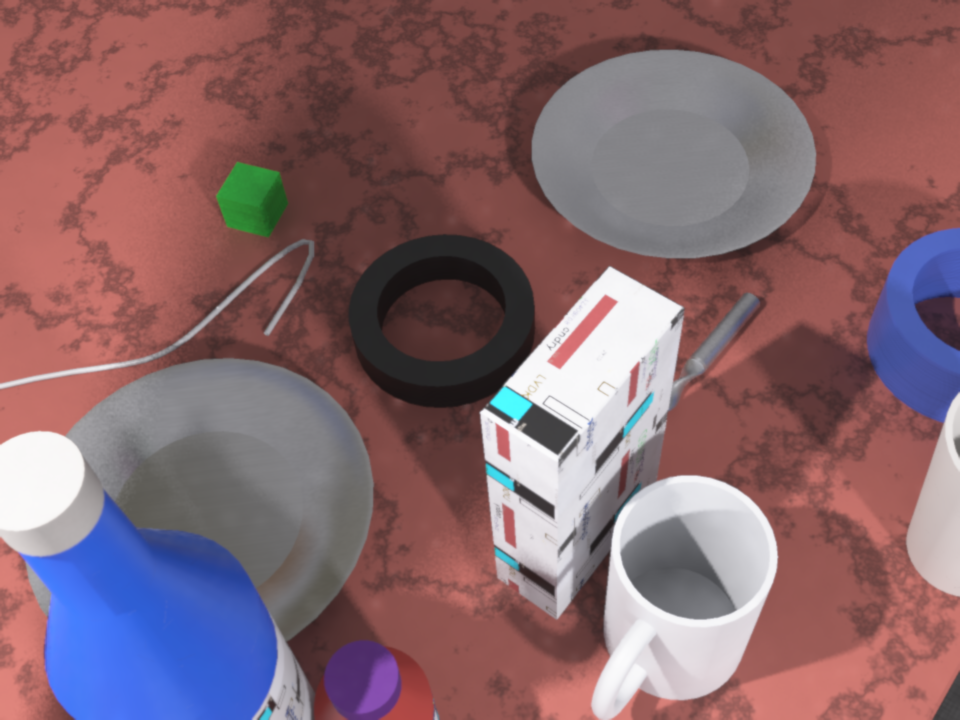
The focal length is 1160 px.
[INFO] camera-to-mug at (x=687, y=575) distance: 60 centimetres.
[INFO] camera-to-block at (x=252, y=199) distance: 73 centimetres.
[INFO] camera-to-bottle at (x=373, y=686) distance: 47 centimetres.
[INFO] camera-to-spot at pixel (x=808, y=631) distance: 59 centimetres.
